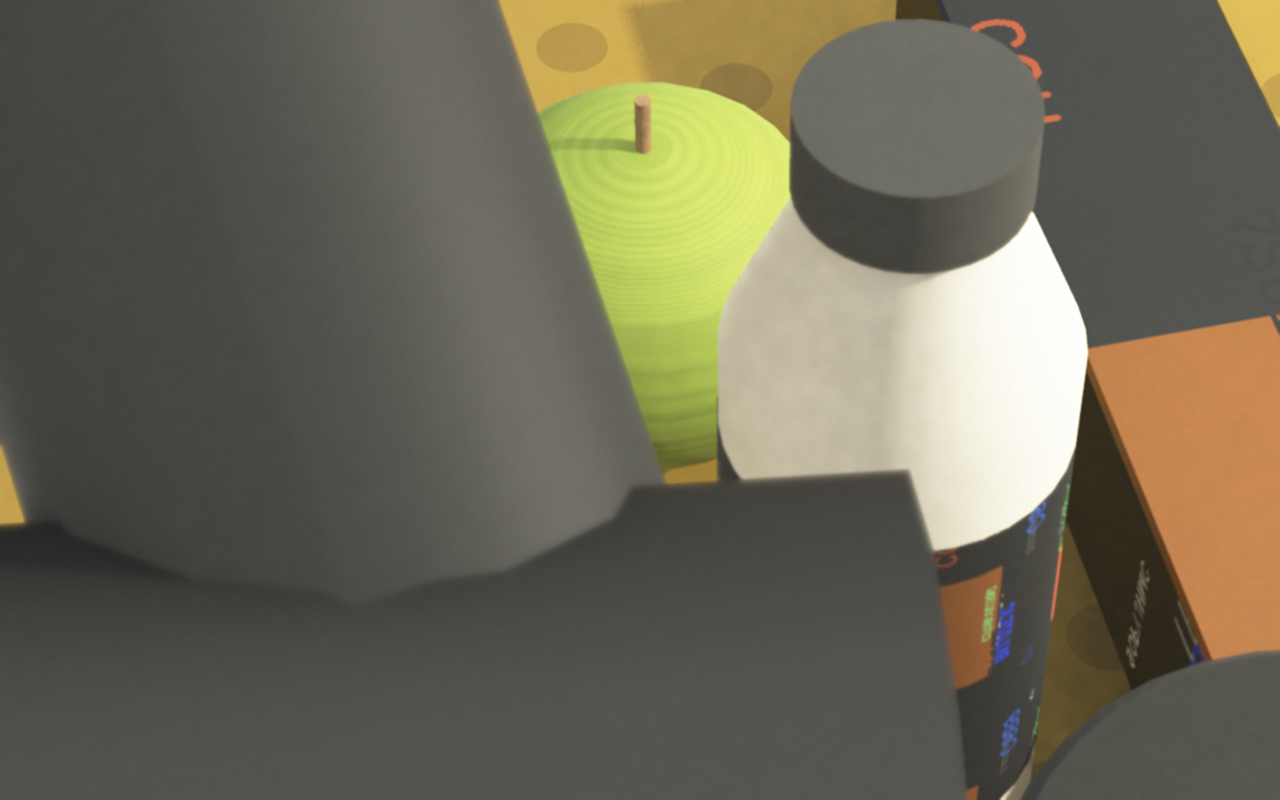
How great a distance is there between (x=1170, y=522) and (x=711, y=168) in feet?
0.286

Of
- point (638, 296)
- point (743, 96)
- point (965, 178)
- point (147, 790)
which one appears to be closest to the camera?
point (147, 790)

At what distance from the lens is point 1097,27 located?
1.768 ft

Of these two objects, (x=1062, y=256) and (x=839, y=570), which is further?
(x=1062, y=256)

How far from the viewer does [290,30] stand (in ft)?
0.825

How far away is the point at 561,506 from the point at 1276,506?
0.245m

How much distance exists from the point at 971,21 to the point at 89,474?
0.313 m

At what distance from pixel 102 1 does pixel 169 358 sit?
2.8cm

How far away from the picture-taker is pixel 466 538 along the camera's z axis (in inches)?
9.59

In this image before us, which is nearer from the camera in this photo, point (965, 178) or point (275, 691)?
point (275, 691)

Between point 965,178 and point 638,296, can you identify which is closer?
point 965,178

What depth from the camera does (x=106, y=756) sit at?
233 millimetres

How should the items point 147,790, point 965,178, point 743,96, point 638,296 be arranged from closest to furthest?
point 147,790 → point 965,178 → point 638,296 → point 743,96

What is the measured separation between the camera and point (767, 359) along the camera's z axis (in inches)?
15.98

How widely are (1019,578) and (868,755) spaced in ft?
0.648

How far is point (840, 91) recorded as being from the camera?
38.8 cm

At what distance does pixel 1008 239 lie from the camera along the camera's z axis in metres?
0.389

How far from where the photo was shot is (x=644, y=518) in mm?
251

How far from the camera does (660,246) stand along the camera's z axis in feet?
1.601

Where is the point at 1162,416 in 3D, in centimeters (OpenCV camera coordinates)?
(7.7, 0.2, 48.5)

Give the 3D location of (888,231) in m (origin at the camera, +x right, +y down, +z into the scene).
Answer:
(0.029, -0.020, 0.382)

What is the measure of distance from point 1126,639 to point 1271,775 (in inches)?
5.17

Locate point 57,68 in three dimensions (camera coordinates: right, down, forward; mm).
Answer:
(-45, -25, 252)
